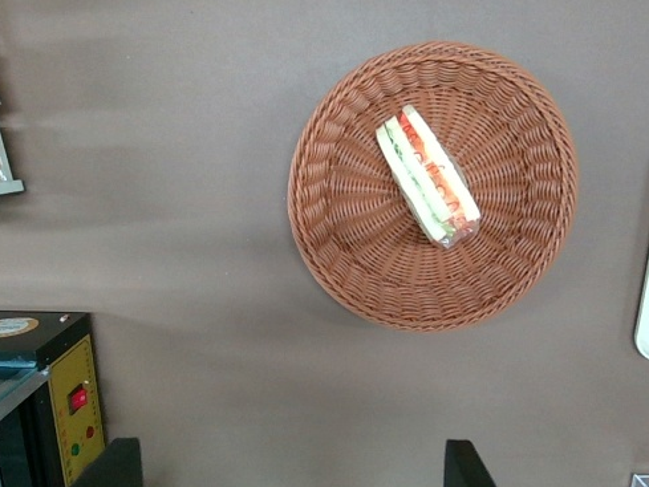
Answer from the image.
Tapping the sandwich on its left edge sends it which way, toward the centre or away from the centre of the image?
away from the centre
Which half of the frame is the better place to drop a tool that must not touch the sandwich, right or left?
left
